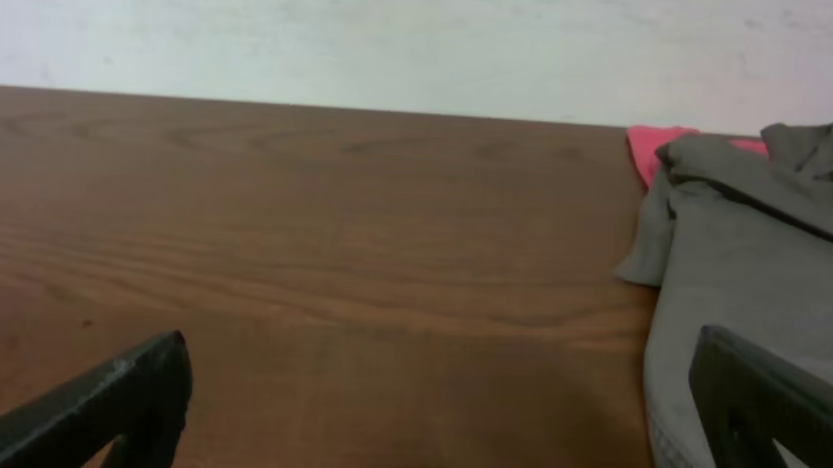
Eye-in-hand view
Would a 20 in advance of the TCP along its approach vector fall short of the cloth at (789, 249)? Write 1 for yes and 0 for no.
0
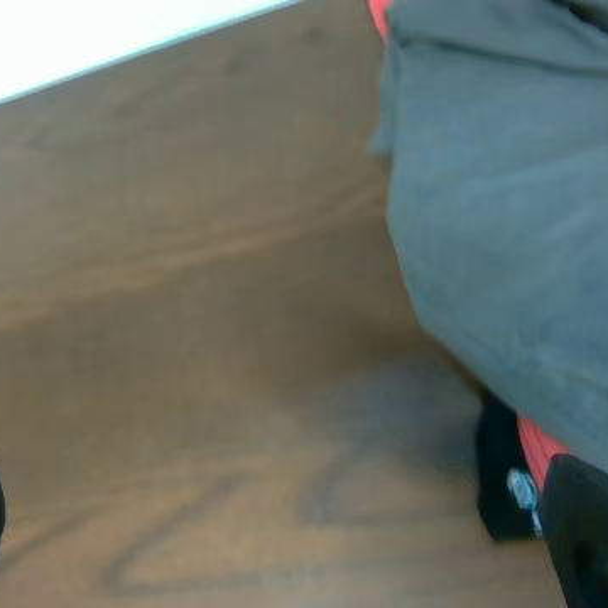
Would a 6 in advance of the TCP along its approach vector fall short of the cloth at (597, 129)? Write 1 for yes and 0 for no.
1
